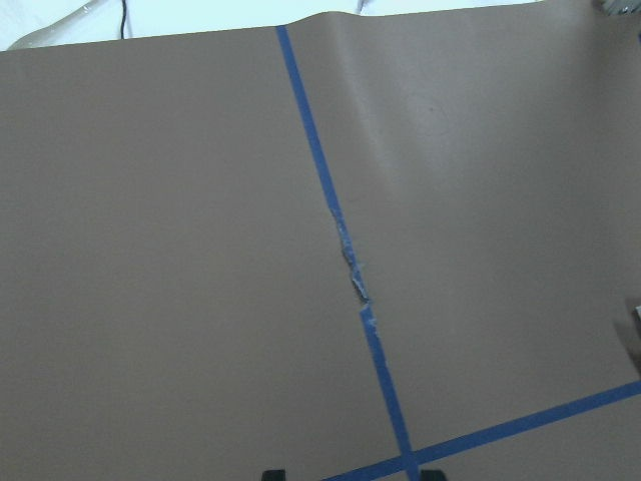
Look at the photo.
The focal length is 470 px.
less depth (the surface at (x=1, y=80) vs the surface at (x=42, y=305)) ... surface at (x=42, y=305)
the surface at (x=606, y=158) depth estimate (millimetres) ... 454
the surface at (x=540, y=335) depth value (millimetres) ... 384
